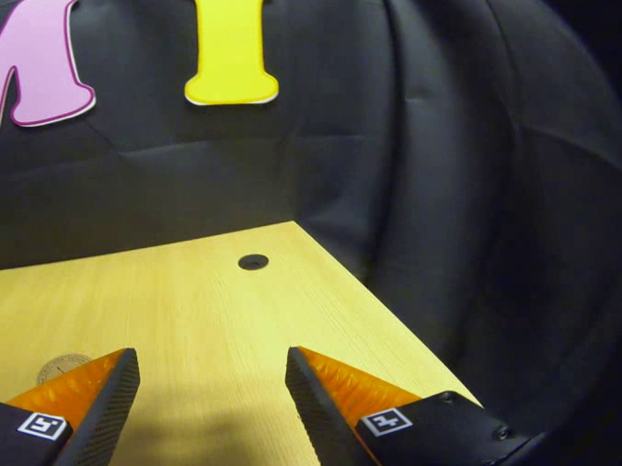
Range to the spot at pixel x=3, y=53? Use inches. It's 7.3 in away.
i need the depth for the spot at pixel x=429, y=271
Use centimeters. That's 61.8 cm.
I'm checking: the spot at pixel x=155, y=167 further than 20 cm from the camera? Yep
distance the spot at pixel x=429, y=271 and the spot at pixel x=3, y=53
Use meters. Looks like 0.939 m.
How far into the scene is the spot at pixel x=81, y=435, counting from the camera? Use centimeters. Close to 4.9 cm.
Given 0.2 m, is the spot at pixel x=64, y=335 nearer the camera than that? Nope
